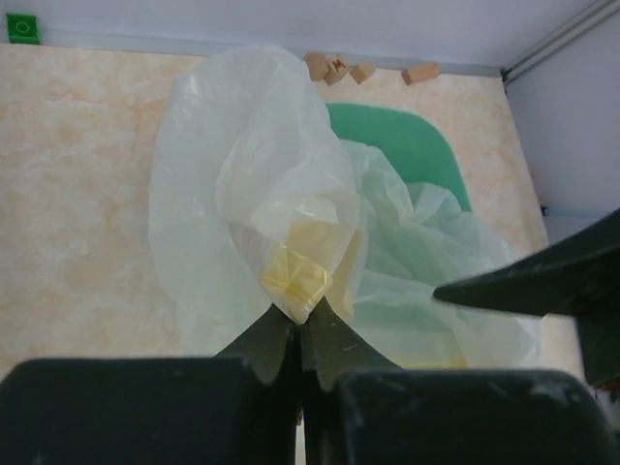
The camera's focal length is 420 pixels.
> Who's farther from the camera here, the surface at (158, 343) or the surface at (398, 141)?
The surface at (158, 343).
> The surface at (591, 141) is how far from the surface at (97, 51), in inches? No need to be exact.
32 inches.
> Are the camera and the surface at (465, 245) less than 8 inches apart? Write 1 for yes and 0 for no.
0
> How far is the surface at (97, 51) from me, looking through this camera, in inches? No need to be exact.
21 inches.
